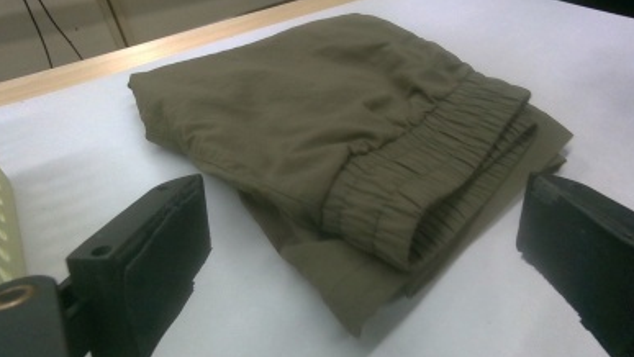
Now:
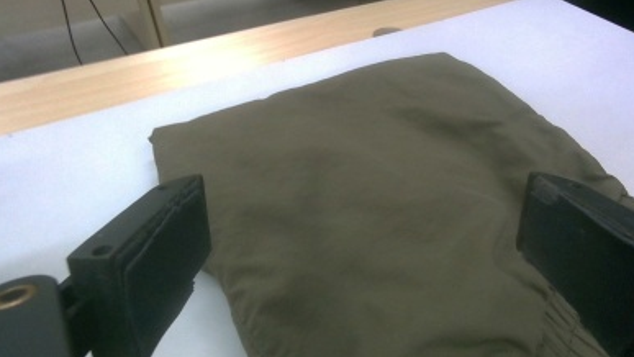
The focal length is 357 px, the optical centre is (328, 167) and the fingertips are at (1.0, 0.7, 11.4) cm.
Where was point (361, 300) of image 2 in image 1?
[277, 142]
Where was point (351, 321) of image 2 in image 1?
[269, 149]
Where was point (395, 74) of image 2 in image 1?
[314, 28]
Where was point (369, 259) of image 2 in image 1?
[286, 124]
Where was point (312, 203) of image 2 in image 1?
[247, 100]
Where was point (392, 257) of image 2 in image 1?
[301, 122]
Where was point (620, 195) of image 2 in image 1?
[467, 73]
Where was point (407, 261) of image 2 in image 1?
[311, 121]
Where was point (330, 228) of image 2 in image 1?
[259, 113]
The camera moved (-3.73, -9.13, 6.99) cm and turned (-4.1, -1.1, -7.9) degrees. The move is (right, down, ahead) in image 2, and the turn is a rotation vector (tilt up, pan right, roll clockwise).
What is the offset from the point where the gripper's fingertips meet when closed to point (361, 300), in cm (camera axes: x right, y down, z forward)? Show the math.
Same point in image 1: (277, 142)
Lens distortion: small
Without the rotation = (277, 142) rotated by (4.1, 1.1, 7.9) degrees = (289, 110)
Disparity in y = 110 - 300 = -190 px
Pixels from centre = 110 - 167 = -57 px
Depth = (focal length * move down - pixels from centre * move ahead) / disparity = (357 * (-9.13) - (-57) * 6.99) / (-190) = (-3259.41 - (-398.43)) / (-190) = -2860.98 / (-190) = 15.1 cm
Right of the camera = (x - centre x) * depth / focal length = (361 - 328) * 15.1 / 357 = 1.4 cm
Down from the camera = (y - centre y) * depth / focal length = (300 - 167) * 15.1 / 357 = 5.6 cm
From the fingertips = (right, down, depth) - fingertips = (1.4, 5.6, 15.1) - (1.0, 0.7, 11.4) = (0.4, 4.9, 3.7) cm
If I closed now, would that point be between the fingertips? no
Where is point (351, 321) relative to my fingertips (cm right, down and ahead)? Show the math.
Same point in image 1: (269, 149)
Lens distortion: small
Without the rotation = (269, 149) rotated by (4.1, 1.1, 7.9) degrees = (280, 116)
Disparity in y = 116 - 321 = -205 px
Pixels from centre = 116 - 167 = -51 px
Depth = (focal length * move down - pixels from centre * move ahead) / disparity = (357 * (-9.13) - (-51) * 6.99) / (-205) = (-3259.41 - (-356.49)) / (-205) = -2902.92 / (-205) = 14.2 cm
Right of the camera = (x - centre x) * depth / focal length = (351 - 328) * 14.2 / 357 = 0.9 cm
Down from the camera = (y - centre y) * depth / focal length = (321 - 167) * 14.2 / 357 = 6.1 cm
From the fingertips = (right, down, depth) - fingertips = (0.9, 6.1, 14.2) - (1.0, 0.7, 11.4) = (-0.1, 5.4, 2.8) cm
If I closed now, would that point be between the fingertips? no
